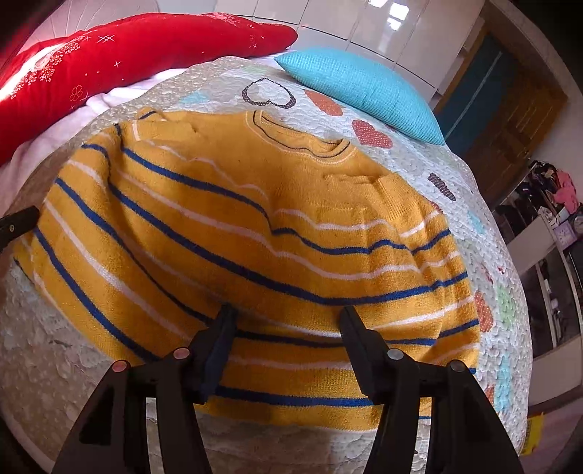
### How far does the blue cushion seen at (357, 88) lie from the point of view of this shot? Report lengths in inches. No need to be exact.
15 inches

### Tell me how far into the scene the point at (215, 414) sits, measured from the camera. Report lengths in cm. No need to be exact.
9 centimetres

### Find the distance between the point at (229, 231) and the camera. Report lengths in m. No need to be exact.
0.13 metres

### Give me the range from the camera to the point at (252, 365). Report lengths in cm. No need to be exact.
10 centimetres

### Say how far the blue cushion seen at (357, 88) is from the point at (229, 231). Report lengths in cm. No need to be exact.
47 centimetres

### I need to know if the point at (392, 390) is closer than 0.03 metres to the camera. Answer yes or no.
no

